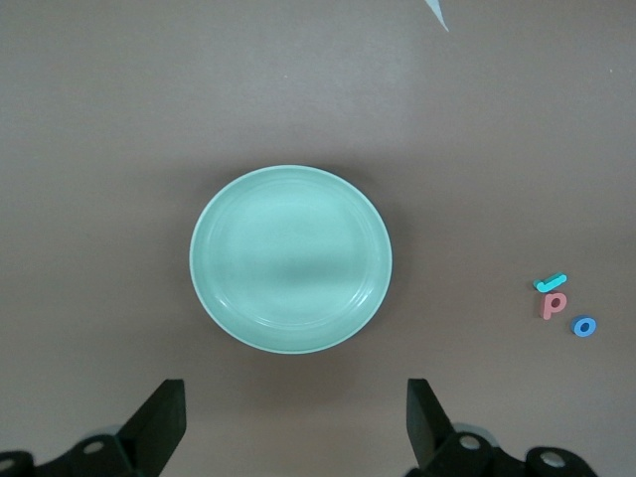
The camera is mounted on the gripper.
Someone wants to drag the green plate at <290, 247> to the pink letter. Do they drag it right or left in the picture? right
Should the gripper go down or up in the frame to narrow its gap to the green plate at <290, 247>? up
